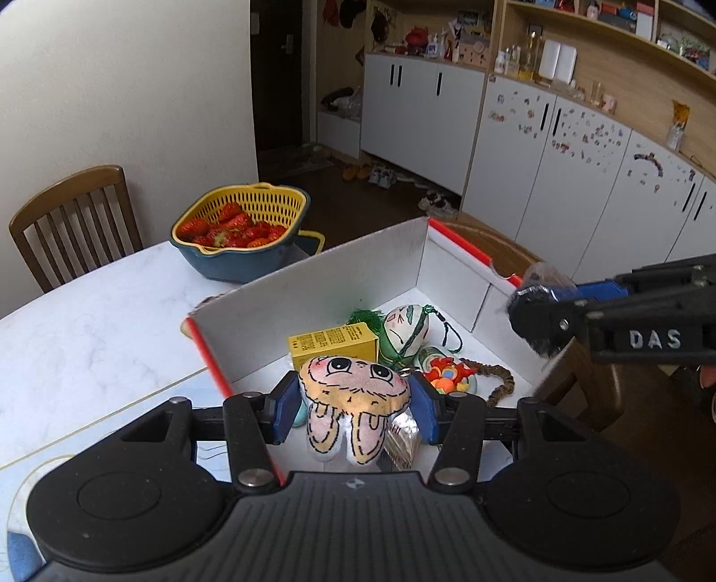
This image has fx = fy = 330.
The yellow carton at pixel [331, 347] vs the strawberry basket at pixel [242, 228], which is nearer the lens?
the yellow carton
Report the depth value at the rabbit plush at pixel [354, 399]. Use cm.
12.5 centimetres
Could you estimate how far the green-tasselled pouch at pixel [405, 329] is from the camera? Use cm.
31.3 centimetres
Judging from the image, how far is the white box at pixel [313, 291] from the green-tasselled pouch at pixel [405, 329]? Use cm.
9.5 centimetres
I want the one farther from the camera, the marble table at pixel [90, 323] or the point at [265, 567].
the marble table at pixel [90, 323]
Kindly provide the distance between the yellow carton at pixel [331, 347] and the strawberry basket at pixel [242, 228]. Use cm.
25.2 centimetres
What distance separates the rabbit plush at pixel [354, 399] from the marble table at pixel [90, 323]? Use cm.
43.8 centimetres
